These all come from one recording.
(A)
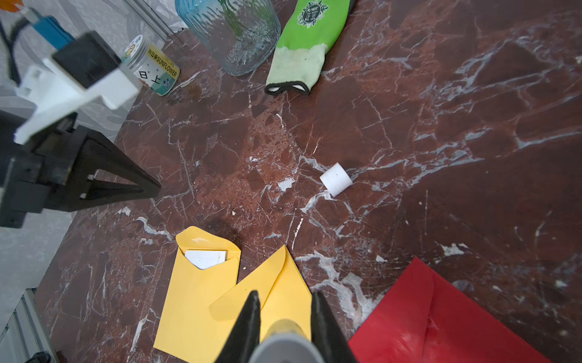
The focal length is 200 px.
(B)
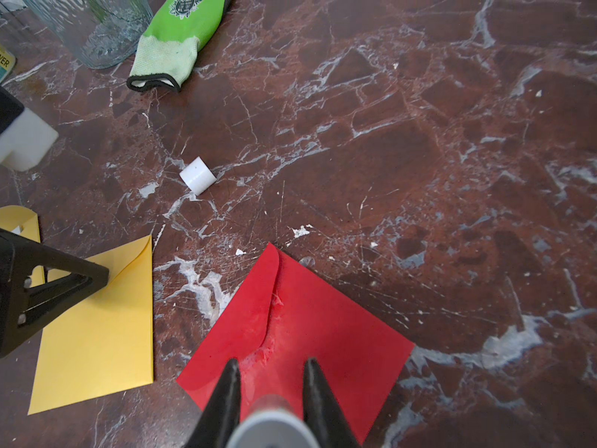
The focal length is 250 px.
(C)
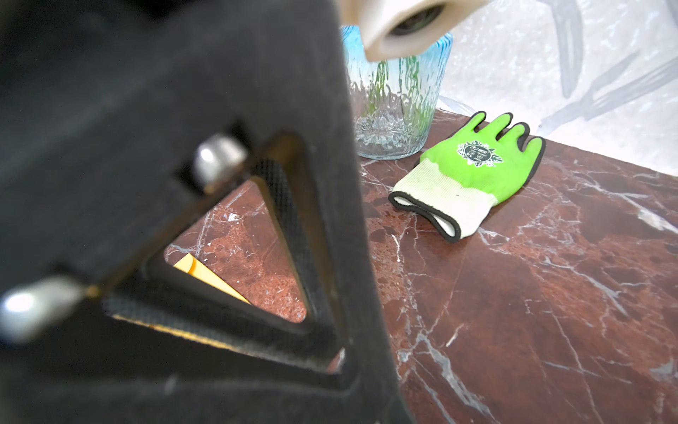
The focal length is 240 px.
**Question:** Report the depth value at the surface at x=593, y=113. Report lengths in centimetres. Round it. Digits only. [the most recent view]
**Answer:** 31

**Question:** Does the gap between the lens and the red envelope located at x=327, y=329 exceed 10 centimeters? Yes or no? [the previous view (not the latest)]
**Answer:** yes

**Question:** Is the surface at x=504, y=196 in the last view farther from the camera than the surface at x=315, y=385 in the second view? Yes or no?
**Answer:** yes

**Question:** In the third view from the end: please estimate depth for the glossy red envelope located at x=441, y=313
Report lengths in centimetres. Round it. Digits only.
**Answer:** 14

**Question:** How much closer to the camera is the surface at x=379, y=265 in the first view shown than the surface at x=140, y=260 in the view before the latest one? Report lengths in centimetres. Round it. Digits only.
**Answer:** 3

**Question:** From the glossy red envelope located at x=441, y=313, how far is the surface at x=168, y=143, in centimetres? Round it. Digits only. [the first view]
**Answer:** 45

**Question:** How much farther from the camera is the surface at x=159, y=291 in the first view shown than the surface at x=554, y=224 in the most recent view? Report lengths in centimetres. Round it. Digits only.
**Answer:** 6

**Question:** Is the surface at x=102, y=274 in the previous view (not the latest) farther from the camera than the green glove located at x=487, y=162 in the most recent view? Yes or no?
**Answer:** no

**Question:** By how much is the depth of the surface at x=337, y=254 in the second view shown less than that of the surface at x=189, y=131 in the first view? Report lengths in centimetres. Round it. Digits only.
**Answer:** 19

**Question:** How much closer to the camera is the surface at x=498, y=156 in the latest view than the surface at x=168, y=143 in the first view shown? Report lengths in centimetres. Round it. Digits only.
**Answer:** 13

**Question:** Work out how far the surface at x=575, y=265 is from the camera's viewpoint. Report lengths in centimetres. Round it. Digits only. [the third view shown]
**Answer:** 19

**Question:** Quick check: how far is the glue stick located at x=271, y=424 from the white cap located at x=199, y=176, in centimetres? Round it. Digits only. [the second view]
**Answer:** 18

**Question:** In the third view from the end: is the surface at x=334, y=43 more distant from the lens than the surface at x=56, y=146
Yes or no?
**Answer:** yes

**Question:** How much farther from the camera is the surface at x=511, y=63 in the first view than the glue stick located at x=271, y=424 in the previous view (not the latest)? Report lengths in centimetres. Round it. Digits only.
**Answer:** 11

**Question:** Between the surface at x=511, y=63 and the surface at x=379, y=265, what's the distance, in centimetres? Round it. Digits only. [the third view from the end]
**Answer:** 20

